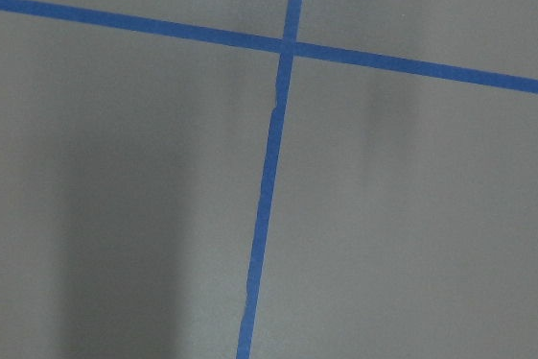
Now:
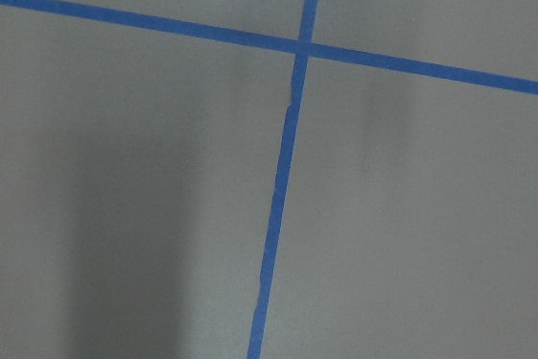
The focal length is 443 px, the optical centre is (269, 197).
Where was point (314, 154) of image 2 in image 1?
[301, 157]
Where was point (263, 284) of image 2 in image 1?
[250, 293]
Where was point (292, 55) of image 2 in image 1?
[277, 54]
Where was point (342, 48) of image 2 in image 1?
[329, 47]
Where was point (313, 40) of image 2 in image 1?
[298, 39]
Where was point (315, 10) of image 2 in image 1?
[300, 7]
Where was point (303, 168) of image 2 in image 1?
[290, 172]
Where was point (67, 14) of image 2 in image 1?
[41, 15]
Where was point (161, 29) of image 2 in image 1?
[139, 29]
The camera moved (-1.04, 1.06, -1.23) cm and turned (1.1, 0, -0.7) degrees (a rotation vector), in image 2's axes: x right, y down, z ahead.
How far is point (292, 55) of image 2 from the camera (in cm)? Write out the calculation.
Match in image 1: (277, 54)
Lens distortion: small
With the camera's turn undone = (277, 54) rotated by (-1.1, 0, 0.7) degrees = (279, 63)
Parallax in x = 279 - 292 = -13 px
Pixels from centre = 279 - 269 = 10 px
Depth = (focal length · move right - pixels from centre · move ahead) / parallax = (443 · (-1.04) - 10 · (-1.23)) / (-13) = (-460.72 - (-12.3)) / (-13) = -448.42 / (-13) = 34.5 cm
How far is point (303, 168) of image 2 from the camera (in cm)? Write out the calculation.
Match in image 1: (290, 172)
Lens distortion: small
With the camera's turn undone = (290, 172) rotated by (-1.1, 0, 0.7) degrees = (290, 181)
Parallax in x = 290 - 303 = -13 px
Pixels from centre = 290 - 269 = 21 px
Depth = (focal length · move right - pixels from centre · move ahead) / parallax = (443 · (-1.04) - 21 · (-1.23)) / (-13) = (-460.72 - (-25.83)) / (-13) = -434.89 / (-13) = 33.5 cm
